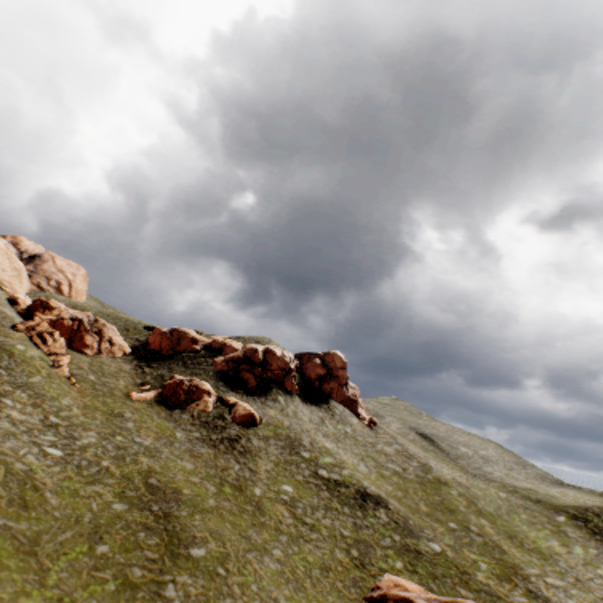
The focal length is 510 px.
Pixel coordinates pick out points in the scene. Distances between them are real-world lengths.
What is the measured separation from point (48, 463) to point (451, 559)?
35.4m

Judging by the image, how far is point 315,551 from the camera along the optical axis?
39882 millimetres

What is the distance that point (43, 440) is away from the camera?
40.9m

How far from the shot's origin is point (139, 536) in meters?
33.8

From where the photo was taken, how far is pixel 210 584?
102 feet

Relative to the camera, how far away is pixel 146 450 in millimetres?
45504

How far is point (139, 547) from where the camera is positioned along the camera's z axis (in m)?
32.6

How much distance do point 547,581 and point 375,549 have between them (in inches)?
687

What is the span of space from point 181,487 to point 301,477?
520 inches

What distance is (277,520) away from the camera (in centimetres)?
4189

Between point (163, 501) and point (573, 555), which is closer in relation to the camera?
point (163, 501)

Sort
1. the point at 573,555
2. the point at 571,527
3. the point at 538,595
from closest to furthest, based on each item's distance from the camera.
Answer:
the point at 538,595 → the point at 573,555 → the point at 571,527

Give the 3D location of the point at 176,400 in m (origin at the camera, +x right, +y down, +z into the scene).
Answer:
(-14.06, 11.57, 56.67)

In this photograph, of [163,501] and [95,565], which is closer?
[95,565]

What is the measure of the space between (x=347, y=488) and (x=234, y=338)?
1203 inches

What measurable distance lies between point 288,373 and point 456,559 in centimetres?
3029

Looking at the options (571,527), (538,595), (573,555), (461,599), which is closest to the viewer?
(461,599)

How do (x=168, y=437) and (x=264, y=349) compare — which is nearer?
(x=168, y=437)

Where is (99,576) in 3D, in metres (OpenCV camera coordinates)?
(-12.09, 16.67, 29.20)

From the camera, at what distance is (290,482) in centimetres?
4829

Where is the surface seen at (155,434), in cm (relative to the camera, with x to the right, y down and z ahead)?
(-1438, 1345, 4940)

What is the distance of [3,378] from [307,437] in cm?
3138

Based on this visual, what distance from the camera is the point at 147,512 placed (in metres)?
36.8
